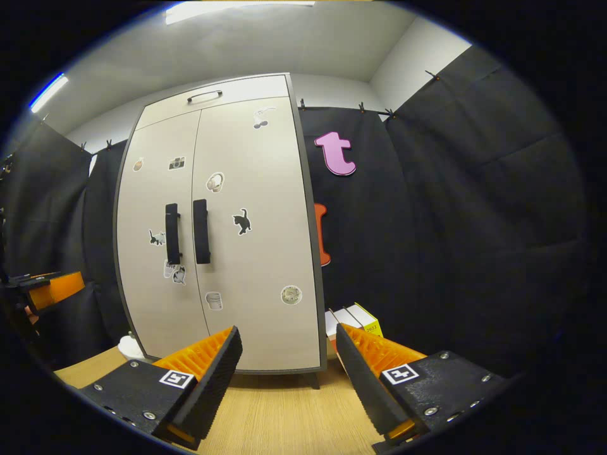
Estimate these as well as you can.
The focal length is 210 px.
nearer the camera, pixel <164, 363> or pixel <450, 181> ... Pixel <164, 363>
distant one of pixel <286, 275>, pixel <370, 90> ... Pixel <370, 90>
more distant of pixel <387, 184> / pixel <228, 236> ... Pixel <387, 184>
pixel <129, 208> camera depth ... 0.383 meters
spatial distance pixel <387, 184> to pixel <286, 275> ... 0.744 meters
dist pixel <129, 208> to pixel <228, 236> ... 0.313 meters
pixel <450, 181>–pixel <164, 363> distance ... 0.943 meters
